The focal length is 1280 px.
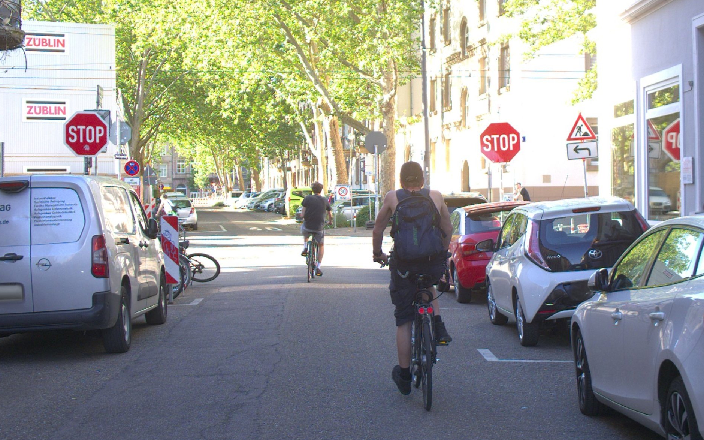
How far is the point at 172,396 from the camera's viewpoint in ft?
32.3

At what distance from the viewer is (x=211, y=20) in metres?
57.1

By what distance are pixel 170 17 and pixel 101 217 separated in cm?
4495

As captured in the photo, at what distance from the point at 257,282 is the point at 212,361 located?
449 inches

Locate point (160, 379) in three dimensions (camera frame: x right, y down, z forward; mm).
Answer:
(-1620, 1340, 10842)

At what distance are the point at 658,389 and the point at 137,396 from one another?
450cm

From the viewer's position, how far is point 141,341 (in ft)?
45.6

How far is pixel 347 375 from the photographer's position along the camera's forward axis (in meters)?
11.0

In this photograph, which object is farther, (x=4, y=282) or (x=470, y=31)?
(x=470, y=31)

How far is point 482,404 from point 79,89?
46778 millimetres

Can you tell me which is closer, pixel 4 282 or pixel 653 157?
pixel 4 282

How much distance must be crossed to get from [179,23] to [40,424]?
4809 centimetres

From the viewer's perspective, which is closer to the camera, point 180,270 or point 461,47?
point 180,270

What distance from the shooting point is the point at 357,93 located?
62.6 m

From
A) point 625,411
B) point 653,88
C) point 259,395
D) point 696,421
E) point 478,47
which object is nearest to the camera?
point 696,421

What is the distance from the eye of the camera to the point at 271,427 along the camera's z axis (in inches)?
332

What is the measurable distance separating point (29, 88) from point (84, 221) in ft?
140

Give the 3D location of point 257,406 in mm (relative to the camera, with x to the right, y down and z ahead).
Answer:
(-679, 1328, 9226)

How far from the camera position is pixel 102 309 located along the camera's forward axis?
12.3m

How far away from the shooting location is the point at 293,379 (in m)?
10.7

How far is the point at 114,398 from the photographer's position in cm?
984

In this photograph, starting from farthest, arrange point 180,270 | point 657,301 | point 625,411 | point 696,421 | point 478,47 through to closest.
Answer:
point 478,47, point 180,270, point 625,411, point 657,301, point 696,421

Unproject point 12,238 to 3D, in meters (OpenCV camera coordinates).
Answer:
(-3.23, 0.17, 12.21)
